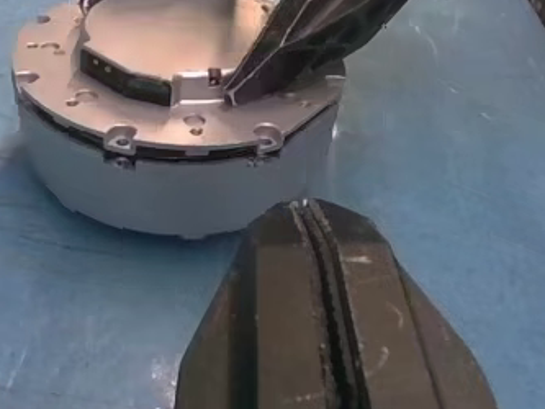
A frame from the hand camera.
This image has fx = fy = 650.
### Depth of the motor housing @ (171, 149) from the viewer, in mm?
152

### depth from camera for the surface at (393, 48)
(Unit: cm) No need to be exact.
29

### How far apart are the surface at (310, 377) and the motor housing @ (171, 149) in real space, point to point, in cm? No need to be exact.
10

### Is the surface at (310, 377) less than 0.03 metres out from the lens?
no

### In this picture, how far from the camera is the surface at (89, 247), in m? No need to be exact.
0.17

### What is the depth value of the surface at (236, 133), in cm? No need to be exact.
16

